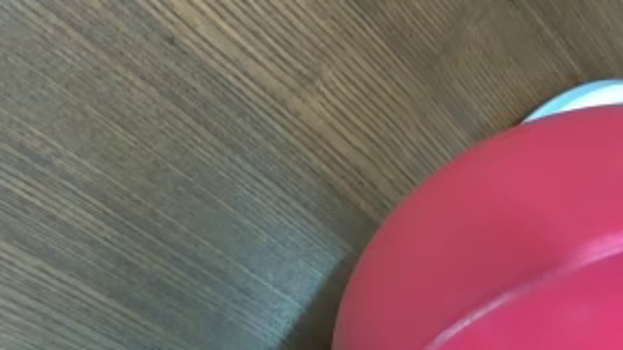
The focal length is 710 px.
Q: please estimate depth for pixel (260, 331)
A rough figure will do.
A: Its depth is about 274 mm.
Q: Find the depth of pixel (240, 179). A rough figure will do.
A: I'd estimate 250 mm.
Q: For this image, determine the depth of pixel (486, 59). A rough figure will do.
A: It's about 280 mm away.
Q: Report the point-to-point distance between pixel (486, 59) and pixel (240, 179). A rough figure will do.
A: Approximately 110 mm.
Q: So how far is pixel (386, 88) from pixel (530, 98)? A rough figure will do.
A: Just about 73 mm.
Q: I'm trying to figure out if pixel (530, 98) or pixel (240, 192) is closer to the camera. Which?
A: Going with pixel (240, 192).
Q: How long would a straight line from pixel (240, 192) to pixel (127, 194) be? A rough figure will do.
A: Looks like 39 mm.
